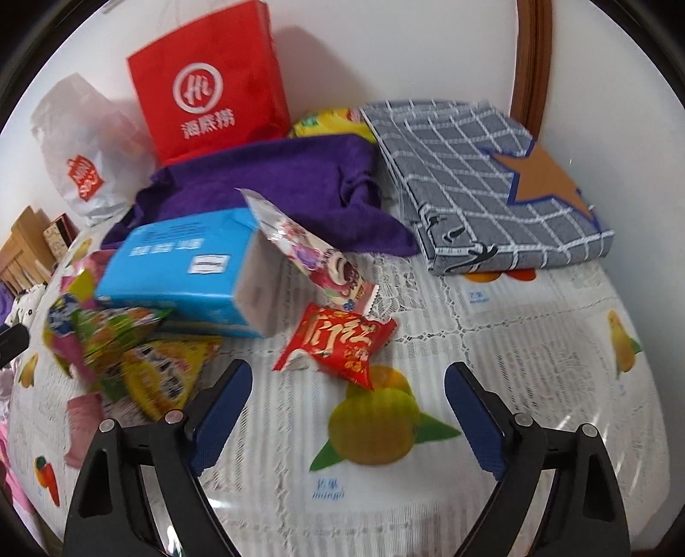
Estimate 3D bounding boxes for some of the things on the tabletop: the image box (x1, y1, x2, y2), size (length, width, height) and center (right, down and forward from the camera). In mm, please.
1. red candy packet: [274, 303, 396, 390]; [65, 44, 24]; [-4, 41, 158] mm

